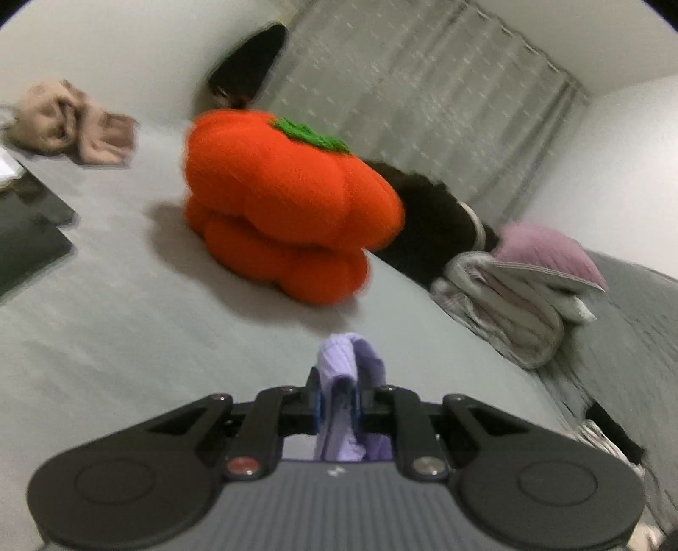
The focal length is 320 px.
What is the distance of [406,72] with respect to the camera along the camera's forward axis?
199.0 centimetres

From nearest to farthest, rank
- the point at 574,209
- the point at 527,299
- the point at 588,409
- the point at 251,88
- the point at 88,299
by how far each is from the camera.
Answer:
the point at 88,299, the point at 588,409, the point at 527,299, the point at 574,209, the point at 251,88

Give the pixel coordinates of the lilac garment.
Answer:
(350,373)

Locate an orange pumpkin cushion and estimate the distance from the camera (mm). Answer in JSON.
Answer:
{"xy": [280, 204], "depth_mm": 353}

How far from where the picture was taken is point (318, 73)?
2.090m

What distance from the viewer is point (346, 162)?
43.4 cm

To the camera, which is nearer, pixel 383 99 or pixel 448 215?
pixel 448 215

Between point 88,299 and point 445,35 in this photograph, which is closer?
point 88,299

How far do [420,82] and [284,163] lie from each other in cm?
235.9

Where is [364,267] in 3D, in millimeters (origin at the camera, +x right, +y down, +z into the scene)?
(52, -55, 583)

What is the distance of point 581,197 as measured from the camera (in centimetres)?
159.7

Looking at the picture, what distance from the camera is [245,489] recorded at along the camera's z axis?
2.15 inches

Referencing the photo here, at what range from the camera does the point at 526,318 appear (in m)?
0.983

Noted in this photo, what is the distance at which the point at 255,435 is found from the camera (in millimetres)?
75

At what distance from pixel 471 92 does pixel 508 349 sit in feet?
6.917

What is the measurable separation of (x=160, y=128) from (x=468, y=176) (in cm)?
216.3

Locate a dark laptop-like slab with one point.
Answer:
(30, 233)

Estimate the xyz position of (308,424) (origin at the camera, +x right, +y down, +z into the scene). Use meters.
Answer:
(-0.009, 0.042, 0.098)

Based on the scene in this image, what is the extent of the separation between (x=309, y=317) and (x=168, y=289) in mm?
221

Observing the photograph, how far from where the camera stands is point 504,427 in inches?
3.07

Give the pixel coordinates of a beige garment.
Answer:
(68,123)
